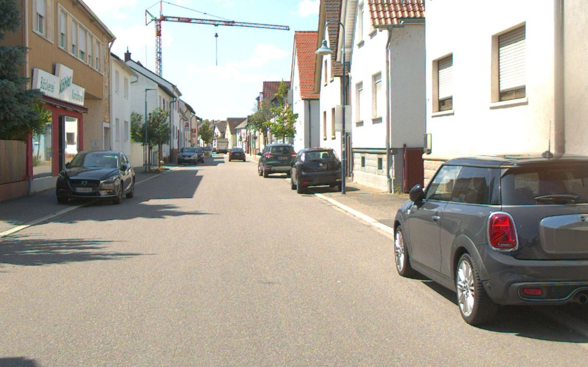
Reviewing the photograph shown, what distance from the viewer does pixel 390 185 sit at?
23955 mm

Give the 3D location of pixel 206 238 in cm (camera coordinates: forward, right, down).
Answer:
(1233, -144, 87)

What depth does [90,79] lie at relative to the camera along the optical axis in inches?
1413

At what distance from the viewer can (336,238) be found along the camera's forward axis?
505 inches

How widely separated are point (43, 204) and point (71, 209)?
112cm

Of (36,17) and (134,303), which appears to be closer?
(134,303)

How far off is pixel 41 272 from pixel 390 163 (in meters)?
16.3

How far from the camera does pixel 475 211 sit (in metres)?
6.69

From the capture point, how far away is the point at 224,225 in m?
14.5

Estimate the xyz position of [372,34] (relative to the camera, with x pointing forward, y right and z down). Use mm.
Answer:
(26458, 2781, -5018)

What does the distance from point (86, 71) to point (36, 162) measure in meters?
8.89

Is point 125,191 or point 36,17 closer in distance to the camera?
point 125,191

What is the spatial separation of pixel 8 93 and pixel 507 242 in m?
14.5

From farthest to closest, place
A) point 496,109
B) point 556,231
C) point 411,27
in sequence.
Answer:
point 411,27, point 496,109, point 556,231

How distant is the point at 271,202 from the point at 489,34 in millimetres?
8175

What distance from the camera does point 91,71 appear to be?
36.0 meters

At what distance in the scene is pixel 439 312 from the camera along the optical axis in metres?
7.18

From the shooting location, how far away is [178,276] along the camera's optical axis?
8739mm

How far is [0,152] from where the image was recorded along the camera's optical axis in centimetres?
2045

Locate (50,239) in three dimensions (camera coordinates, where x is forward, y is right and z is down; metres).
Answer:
(12.59, -4.16, 0.92)

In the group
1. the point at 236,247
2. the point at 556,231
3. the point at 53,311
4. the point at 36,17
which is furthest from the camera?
the point at 36,17

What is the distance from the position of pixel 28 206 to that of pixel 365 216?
29.4 ft
